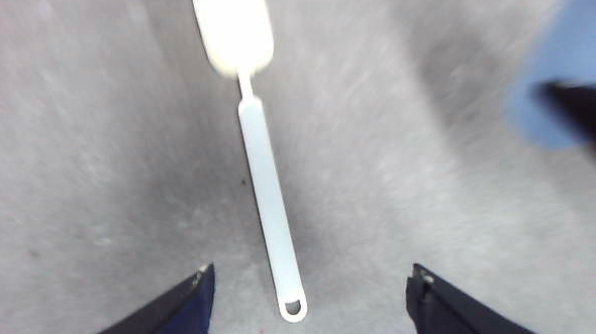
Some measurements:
The straight-line distance between the gripper tips and the cup brush at (267, 199) is 7.8 inches.
